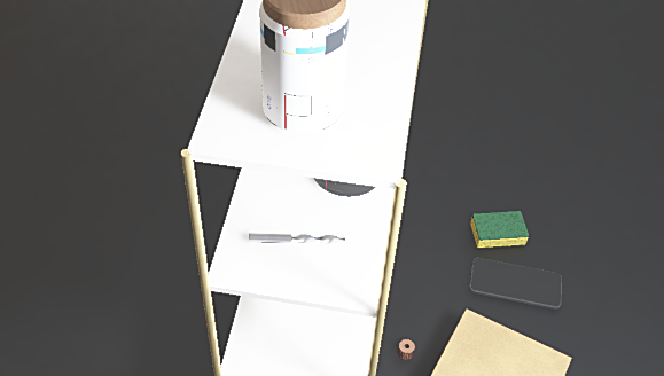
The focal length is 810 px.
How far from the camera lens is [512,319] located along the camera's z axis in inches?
53.63

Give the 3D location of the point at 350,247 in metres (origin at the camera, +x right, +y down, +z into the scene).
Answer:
(0.020, 0.066, 0.914)

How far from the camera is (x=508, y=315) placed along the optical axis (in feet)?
4.483

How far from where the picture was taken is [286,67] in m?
0.671

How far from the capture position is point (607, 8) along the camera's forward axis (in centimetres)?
192.6

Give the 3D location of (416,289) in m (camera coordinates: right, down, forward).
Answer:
(0.144, 0.173, 1.393)

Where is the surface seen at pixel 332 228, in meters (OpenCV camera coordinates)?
(0.000, 0.047, 0.930)

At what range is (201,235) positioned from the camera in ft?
2.626

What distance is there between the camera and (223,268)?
0.887m

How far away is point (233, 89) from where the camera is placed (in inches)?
30.30

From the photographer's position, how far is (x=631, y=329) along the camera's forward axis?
4.460 ft

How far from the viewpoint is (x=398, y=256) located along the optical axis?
1437 millimetres
